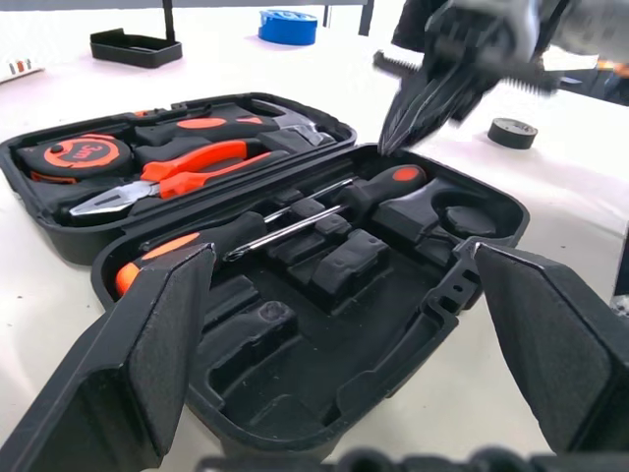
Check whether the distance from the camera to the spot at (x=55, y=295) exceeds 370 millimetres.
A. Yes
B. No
B
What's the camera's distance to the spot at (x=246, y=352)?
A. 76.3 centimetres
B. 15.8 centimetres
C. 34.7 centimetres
B
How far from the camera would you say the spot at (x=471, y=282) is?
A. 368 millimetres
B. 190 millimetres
B
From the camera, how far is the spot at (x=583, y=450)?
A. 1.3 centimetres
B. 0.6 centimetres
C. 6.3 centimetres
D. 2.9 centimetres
C
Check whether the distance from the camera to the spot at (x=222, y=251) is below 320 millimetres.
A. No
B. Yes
B
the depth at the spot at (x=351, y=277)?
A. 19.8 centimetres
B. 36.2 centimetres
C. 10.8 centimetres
A
